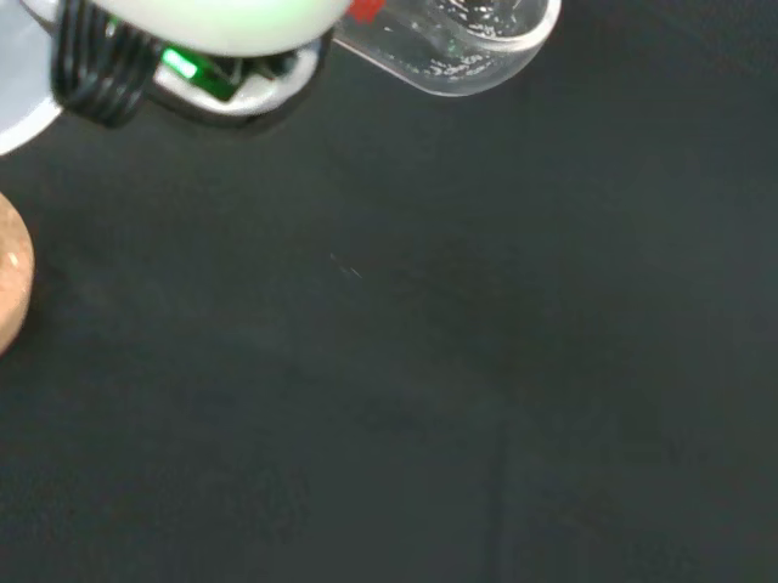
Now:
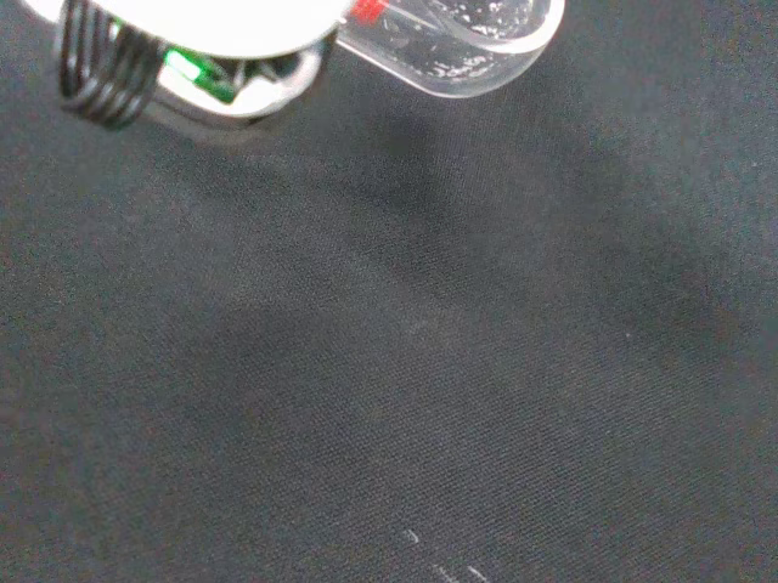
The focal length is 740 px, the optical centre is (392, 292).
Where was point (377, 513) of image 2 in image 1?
[323, 246]
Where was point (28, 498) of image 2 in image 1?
[203, 221]
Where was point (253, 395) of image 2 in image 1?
[277, 200]
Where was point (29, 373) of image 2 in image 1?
[198, 180]
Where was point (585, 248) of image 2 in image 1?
[403, 166]
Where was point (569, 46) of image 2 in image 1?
[399, 83]
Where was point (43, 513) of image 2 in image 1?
[208, 226]
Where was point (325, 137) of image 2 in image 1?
[299, 109]
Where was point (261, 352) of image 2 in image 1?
[279, 186]
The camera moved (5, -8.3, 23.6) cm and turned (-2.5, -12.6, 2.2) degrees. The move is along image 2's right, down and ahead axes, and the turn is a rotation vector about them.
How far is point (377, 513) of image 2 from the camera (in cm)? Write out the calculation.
In image 1: (323, 246)
Lens distortion: small
Without the rotation = (323, 246) rotated by (2.5, 12.6, -2.2) degrees = (484, 213)
Parallax in y = 213 - 513 = -300 px
Pixels from centre = 213 - 292 = -79 px
Depth = (focal length * move down - pixels from centre * move ahead) / parallax = (740 * (-8.3) - (-79) * 23.6) / (-300) = (-6142 - (-1864.4)) / (-300) = -4277.6 / (-300) = 14.3 cm
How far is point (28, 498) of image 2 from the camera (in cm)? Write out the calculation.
In image 1: (203, 221)
Lens distortion: small
Without the rotation = (203, 221) rotated by (2.5, 12.6, -2.2) degrees = (366, 195)
Parallax in x = 366 - 28 = 338 px
Pixels from centre = 366 - 392 = -26 px
Depth = (focal length * move right - pixels from centre * move ahead) / parallax = (740 * 5 - (-26) * 23.6) / 338 = (3700 - (-613.6)) / 338 = 4313.6 / 338 = 12.8 cm
